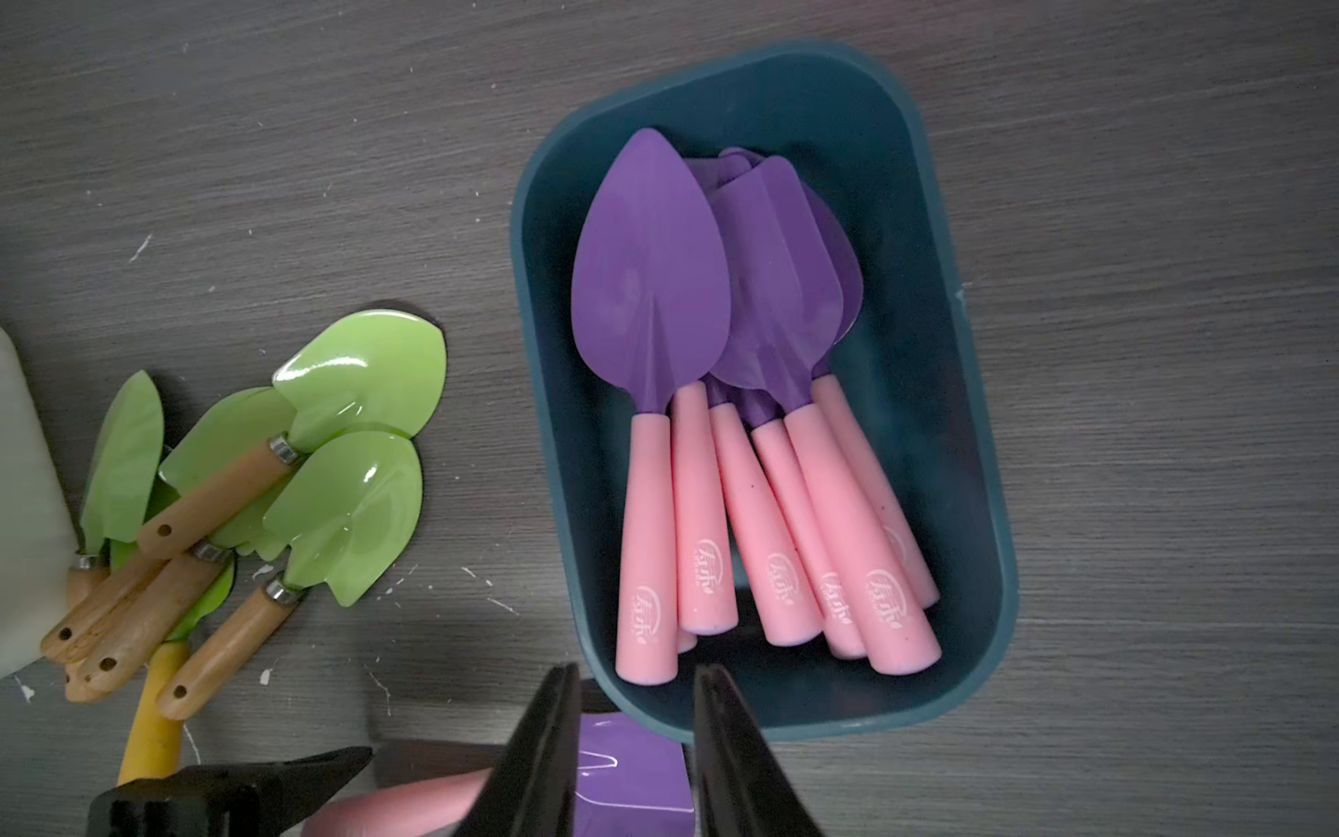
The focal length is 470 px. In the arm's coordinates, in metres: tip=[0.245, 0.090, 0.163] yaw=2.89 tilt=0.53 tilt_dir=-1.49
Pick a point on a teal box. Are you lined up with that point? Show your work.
Teal box: pixel (802, 100)
Where the gripper would land: (695, 563)
Error right in the picture: about 0.044 m
Error up in the picture: about 0.178 m
Picture right, in the arm's axes = (cos(yaw), sin(yaw)) = (cos(2.89), sin(2.89)) = (-0.969, 0.249)
Picture up, in the arm's axes = (-sin(yaw), cos(yaw)) = (-0.249, -0.969)
Move = error right * picture right + error up * picture up = 0.044 * (-0.969, 0.249) + 0.178 * (-0.249, -0.969) = (-0.087, -0.162) m
Goal = tip + move = (0.245, 0.090) + (-0.087, -0.162) = (0.158, -0.072) m
Distance to move = sqrt((-0.087)^2 + (-0.162)^2) = 0.184 m
Lined up (within 0.02 m)? 0.184 >= 0.02, so no
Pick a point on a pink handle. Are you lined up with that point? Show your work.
Pink handle: pixel (830, 399)
Where the gripper would land: (695, 563)
Error right in the picture: about 0.059 m
Error up in the picture: about 0.066 m
Picture right, in the arm's axes = (cos(yaw), sin(yaw)) = (cos(2.89), sin(2.89)) = (-0.969, 0.249)
Picture up, in the arm's axes = (-sin(yaw), cos(yaw)) = (-0.249, -0.969)
Move = error right * picture right + error up * picture up = 0.059 * (-0.969, 0.249) + 0.066 * (-0.249, -0.969) = (-0.074, -0.049) m
Goal = tip + move = (0.245, 0.090) + (-0.074, -0.049) = (0.171, 0.041) m
Distance to move = sqrt((-0.074)^2 + (-0.049)^2) = 0.089 m
Lined up (within 0.02 m)? 0.089 >= 0.02, so no
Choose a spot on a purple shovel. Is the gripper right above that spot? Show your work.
Purple shovel: pixel (648, 271)
Where the gripper would land: (695, 563)
Error right in the picture: about -0.021 m
Error up in the picture: about 0.118 m
Picture right, in the arm's axes = (cos(yaw), sin(yaw)) = (cos(2.89), sin(2.89)) = (-0.969, 0.249)
Picture up, in the arm's axes = (-sin(yaw), cos(yaw)) = (-0.249, -0.969)
Move = error right * picture right + error up * picture up = -0.021 * (-0.969, 0.249) + 0.118 * (-0.249, -0.969) = (-0.009, -0.120) m
Goal = tip + move = (0.245, 0.090) + (-0.009, -0.120) = (0.236, -0.030) m
Distance to move = sqrt((-0.009)^2 + (-0.120)^2) = 0.120 m
Lined up (within 0.02 m)? 0.120 >= 0.02, so no
